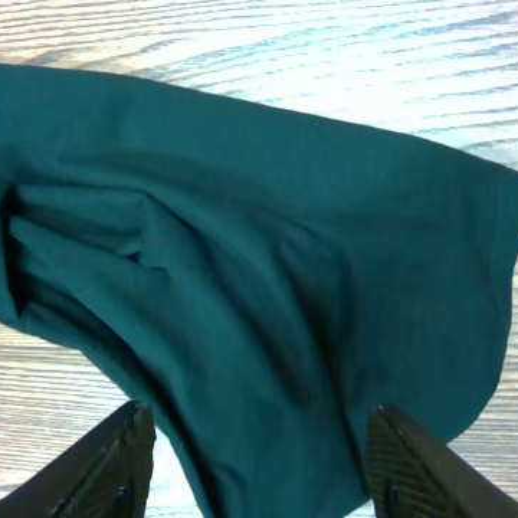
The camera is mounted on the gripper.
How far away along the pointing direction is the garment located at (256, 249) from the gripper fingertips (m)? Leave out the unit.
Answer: 0.174
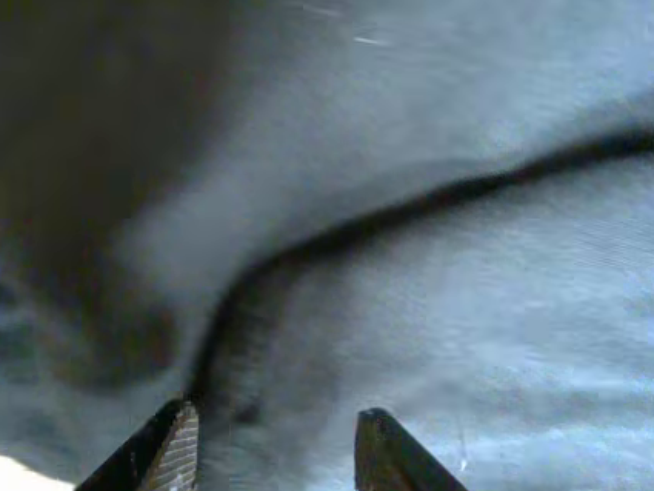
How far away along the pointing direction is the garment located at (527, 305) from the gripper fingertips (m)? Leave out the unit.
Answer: 0.030
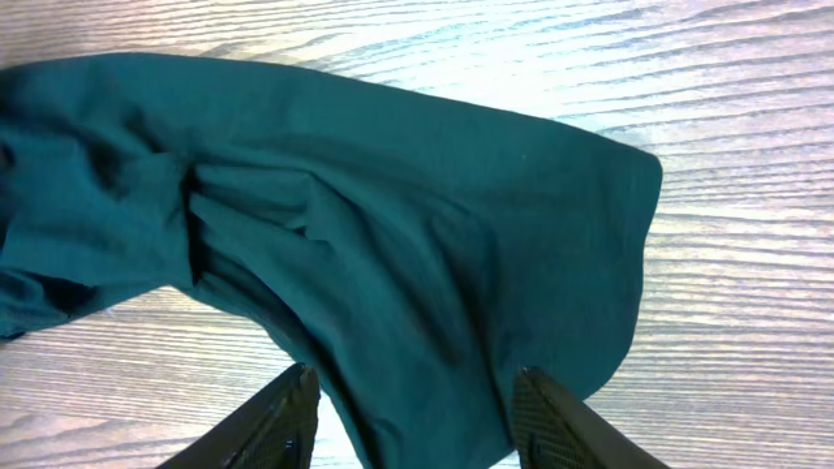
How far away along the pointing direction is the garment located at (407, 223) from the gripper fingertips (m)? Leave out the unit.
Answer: 0.175
